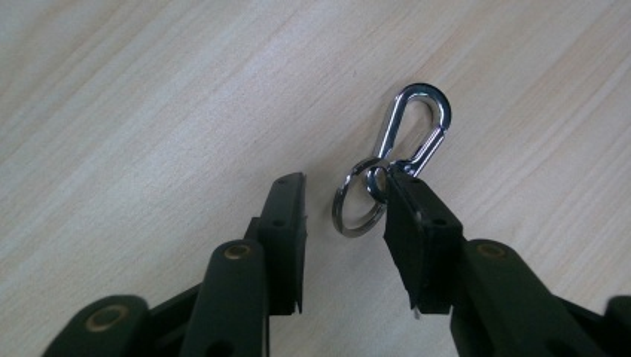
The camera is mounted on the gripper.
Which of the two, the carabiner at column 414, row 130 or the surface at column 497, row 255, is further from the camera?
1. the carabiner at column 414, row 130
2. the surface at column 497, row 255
1. the carabiner at column 414, row 130
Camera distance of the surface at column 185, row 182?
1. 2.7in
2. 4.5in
2. 4.5in
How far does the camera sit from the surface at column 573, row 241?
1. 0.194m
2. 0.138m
2. 0.138m
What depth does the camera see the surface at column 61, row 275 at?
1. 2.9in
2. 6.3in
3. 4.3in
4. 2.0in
3. 4.3in
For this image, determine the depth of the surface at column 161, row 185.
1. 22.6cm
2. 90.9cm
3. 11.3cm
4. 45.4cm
3. 11.3cm
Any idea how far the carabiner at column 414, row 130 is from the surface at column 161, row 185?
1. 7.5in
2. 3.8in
2. 3.8in
